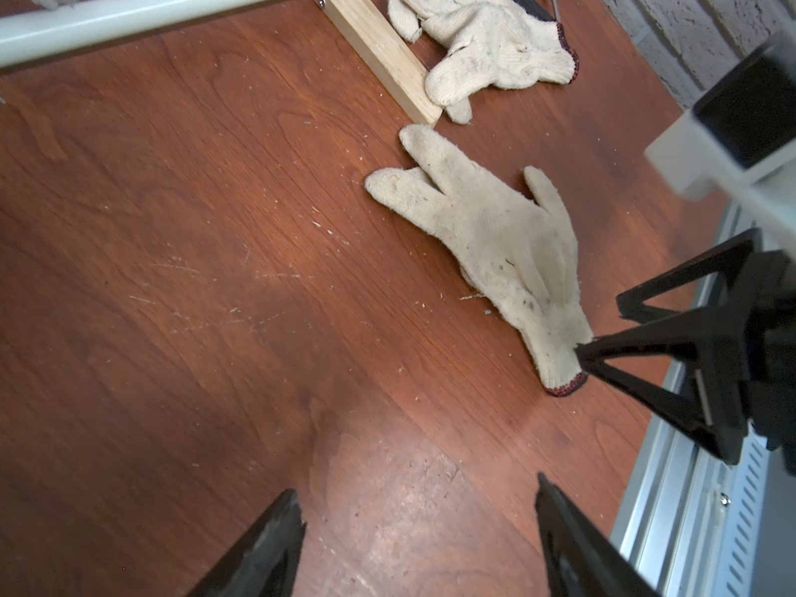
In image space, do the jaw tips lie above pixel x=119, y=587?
Yes.
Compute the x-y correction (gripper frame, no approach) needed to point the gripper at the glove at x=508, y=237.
Right 61 millimetres / up 22 millimetres.
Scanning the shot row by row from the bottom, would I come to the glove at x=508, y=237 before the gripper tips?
No.
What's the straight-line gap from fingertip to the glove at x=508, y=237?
185 millimetres.
